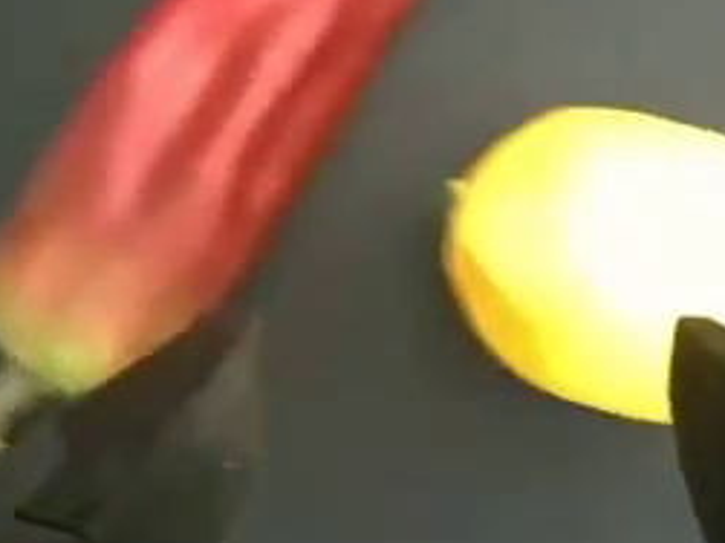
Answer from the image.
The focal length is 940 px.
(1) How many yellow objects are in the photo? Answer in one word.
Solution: One
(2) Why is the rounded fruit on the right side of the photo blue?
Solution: It isn't blue; the rounded fruit on the right is yellow.
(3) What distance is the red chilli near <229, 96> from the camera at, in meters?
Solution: 0.171
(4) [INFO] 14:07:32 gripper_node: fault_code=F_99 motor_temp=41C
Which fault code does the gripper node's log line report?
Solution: The log line reports fault code F_99.
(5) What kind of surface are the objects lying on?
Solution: They are lying on a plain, dark grey surface.
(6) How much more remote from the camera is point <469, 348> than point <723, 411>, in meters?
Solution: 0.108
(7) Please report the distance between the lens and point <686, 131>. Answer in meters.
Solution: 0.162
